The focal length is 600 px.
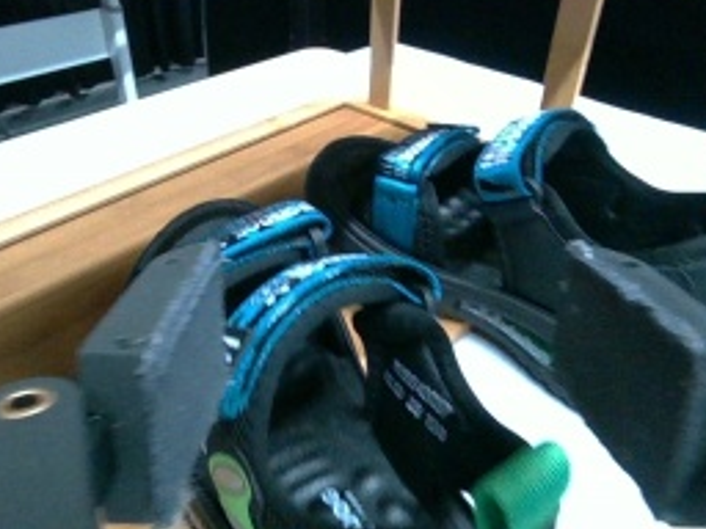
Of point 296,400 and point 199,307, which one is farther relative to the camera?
point 296,400

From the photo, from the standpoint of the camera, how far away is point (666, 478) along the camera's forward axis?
0.074 m

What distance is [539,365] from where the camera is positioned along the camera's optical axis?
239 mm

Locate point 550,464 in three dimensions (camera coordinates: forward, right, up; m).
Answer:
(0.102, 0.033, -0.033)

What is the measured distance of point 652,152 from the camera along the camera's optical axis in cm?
41.6

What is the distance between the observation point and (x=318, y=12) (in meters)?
1.483

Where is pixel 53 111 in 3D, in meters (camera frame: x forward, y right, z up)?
(2.178, -1.115, 0.570)

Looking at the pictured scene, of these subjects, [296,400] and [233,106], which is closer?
[296,400]

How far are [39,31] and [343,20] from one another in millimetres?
882

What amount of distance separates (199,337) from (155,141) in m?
0.379

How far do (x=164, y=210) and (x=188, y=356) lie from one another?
274 millimetres

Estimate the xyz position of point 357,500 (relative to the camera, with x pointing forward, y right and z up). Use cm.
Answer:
(16.1, 0.1, -6.3)

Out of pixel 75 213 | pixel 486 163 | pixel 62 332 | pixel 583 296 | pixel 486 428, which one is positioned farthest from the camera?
pixel 75 213

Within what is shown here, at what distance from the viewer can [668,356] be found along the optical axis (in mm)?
73

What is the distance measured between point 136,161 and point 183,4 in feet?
7.296

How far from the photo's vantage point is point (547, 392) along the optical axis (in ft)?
0.806

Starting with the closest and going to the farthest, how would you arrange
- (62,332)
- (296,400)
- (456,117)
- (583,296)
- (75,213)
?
1. (583,296)
2. (296,400)
3. (62,332)
4. (75,213)
5. (456,117)

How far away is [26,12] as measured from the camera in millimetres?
1915

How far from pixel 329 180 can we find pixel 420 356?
0.374ft

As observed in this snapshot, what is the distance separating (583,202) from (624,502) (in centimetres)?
11.3

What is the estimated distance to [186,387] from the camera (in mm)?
78

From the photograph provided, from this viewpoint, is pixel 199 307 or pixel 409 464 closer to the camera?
pixel 199 307

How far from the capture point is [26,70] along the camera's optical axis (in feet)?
5.438
